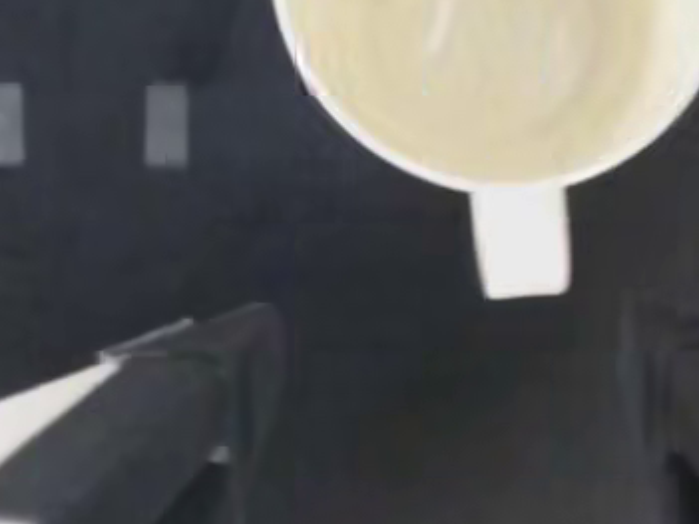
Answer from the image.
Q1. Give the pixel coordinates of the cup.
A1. (502, 0)

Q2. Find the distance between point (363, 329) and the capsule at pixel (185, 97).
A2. Capsule not found.

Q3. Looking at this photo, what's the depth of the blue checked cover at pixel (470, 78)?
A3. Not visible.

